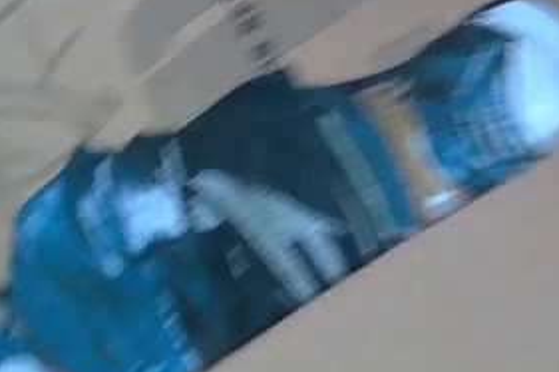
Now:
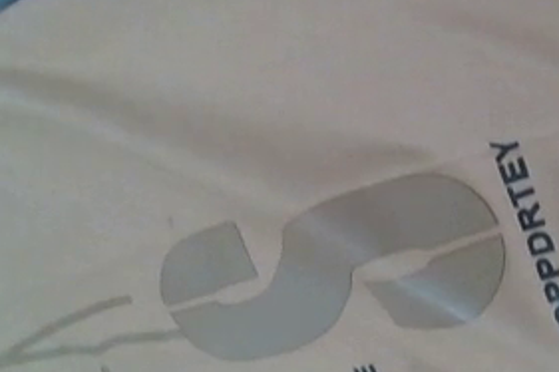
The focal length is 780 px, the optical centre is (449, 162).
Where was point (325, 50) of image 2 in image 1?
out of view
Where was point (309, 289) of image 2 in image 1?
out of view
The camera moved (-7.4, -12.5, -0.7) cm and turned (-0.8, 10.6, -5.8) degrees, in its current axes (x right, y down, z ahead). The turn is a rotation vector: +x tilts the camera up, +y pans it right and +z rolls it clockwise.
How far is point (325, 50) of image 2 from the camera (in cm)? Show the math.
Same point in image 1: out of view, so can't triangulate
Depth ~ 17.9 cm
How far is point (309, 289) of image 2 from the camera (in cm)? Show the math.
Same point in image 1: out of view, so can't triangulate
Depth ~ 19.7 cm
